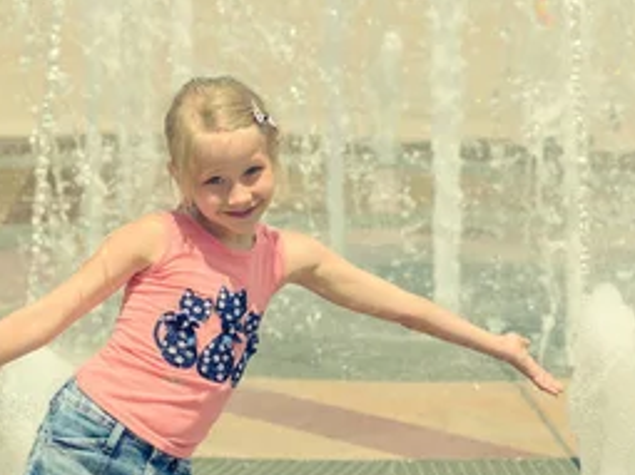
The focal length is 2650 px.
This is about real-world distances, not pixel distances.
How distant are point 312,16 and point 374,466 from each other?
17.6 m

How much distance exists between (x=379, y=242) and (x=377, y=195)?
189 centimetres

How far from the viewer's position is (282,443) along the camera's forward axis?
28.8 ft

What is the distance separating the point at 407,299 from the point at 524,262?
7783mm

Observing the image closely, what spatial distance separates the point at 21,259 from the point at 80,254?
0.29 meters

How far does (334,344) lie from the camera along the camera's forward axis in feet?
34.7

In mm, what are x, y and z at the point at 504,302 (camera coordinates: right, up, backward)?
(799, -277, -11308)

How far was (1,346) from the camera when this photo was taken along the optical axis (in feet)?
14.7

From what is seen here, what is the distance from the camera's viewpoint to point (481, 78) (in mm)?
21703

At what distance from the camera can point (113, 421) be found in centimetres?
458

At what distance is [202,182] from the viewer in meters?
4.54

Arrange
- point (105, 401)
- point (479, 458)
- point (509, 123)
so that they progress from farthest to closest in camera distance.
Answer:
1. point (509, 123)
2. point (479, 458)
3. point (105, 401)

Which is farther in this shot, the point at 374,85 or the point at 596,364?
the point at 374,85

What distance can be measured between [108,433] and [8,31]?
2295 cm

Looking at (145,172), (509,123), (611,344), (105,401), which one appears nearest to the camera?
(105,401)

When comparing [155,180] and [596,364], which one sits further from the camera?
[155,180]

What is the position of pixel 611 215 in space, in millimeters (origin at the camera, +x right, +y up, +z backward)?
(1543, 117, -13848)

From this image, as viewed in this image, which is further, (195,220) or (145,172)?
(145,172)

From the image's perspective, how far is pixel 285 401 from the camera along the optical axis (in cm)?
946

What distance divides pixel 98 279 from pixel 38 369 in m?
1.42

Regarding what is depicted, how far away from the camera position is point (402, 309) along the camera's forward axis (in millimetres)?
4706

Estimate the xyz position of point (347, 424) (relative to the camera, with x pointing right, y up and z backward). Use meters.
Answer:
(0.10, -0.64, -9.05)

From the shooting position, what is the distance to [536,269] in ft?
40.1
